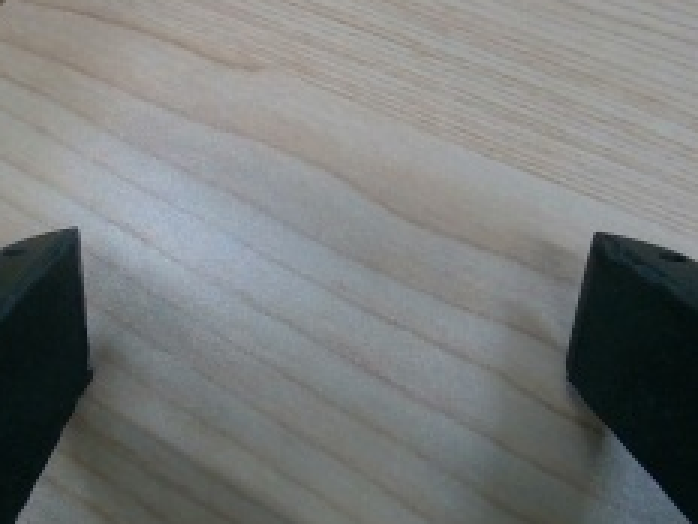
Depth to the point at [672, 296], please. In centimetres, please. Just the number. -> 7.8
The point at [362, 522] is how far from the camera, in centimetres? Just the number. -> 9.7
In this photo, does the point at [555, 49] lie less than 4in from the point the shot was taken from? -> No.
